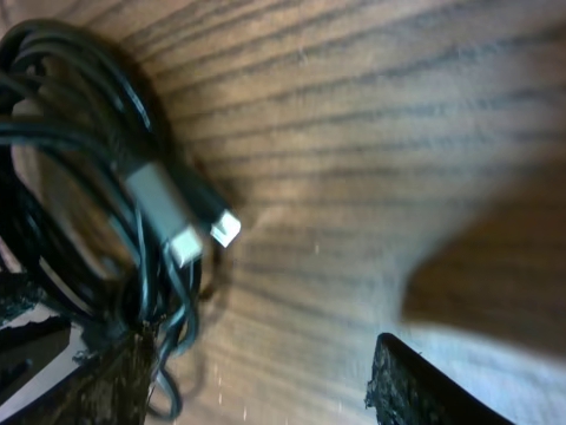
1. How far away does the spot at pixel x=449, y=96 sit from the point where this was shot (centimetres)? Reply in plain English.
Depth: 8 cm.
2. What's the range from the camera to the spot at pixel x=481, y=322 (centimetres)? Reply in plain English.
10 cm or so.
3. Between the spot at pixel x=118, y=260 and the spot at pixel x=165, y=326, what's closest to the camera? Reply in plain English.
the spot at pixel x=165, y=326
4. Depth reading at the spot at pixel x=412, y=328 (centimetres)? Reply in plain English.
It's 11 cm away.
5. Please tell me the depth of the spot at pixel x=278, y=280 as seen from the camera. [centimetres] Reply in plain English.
It's 12 cm away.
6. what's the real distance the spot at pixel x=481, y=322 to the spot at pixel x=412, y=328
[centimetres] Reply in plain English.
It's about 2 cm.
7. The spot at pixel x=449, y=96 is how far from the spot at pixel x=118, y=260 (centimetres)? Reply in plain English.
Around 15 cm, point to point.
